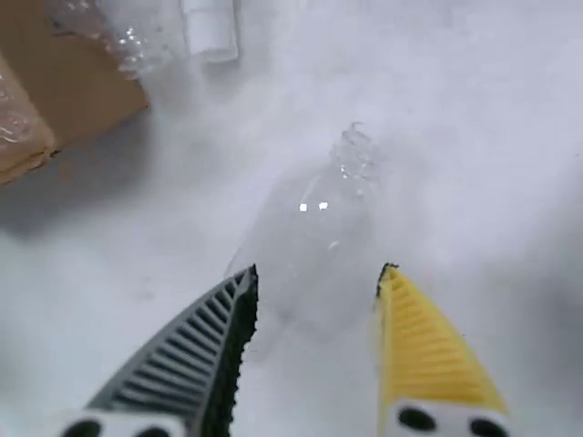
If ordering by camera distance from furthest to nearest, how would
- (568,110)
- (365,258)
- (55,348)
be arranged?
1. (55,348)
2. (365,258)
3. (568,110)

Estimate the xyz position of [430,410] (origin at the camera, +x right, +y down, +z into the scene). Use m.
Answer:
(0.025, 0.035, 0.077)

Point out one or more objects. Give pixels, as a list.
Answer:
- bottle [118,41]

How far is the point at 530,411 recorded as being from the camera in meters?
0.21

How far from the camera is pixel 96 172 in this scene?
214mm

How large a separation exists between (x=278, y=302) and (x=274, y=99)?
0.11 m

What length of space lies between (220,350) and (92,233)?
17.6cm

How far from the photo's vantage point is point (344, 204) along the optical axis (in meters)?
0.18

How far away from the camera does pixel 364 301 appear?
0.21m

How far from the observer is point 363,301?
20.6cm

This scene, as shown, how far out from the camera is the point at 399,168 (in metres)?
0.17

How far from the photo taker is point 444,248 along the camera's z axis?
17.9 centimetres

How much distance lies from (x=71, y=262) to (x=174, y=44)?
0.531 feet

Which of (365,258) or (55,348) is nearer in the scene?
(365,258)

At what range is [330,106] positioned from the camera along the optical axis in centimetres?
16.2

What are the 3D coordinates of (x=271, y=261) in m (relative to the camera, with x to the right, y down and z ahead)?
(-0.012, 0.022, 0.210)

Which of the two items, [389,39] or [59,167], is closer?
[389,39]

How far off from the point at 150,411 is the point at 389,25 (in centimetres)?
13.6
